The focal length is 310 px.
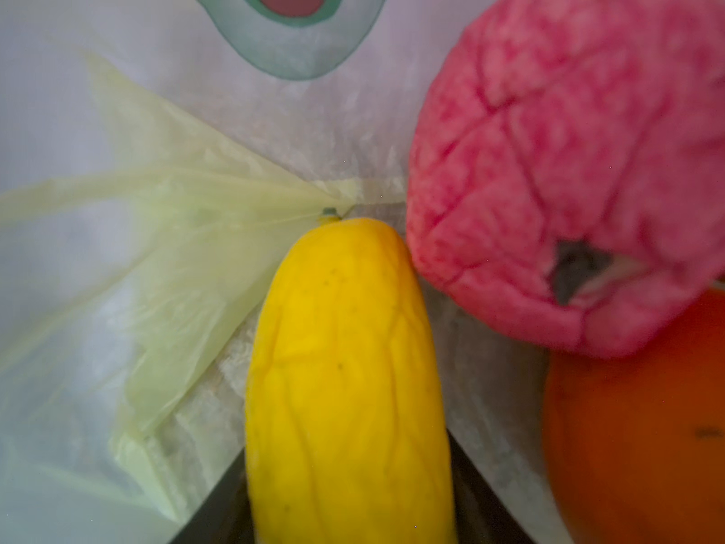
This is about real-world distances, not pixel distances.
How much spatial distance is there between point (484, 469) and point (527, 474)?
1.4 cm

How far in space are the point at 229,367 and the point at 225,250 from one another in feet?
0.12

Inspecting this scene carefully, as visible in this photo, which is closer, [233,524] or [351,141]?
[233,524]

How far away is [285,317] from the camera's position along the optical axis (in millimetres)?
71

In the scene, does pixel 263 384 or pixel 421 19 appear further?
pixel 421 19

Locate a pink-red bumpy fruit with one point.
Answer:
[571,164]

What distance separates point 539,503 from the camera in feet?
0.34

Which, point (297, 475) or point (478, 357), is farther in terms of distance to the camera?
point (478, 357)

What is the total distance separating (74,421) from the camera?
101 millimetres

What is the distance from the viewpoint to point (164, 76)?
10.8 centimetres

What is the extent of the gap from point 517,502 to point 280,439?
8.6 cm

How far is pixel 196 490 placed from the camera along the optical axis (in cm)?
10.1

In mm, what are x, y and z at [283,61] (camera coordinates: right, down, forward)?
(-29, -72, 109)

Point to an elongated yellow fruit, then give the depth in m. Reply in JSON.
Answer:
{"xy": [345, 352], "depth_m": 0.066}

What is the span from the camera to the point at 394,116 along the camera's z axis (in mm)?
108

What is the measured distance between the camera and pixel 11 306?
0.335 ft

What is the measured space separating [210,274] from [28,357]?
0.227 feet

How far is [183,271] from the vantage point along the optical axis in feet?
0.34

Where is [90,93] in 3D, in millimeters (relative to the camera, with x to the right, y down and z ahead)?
(-101, -62, 107)
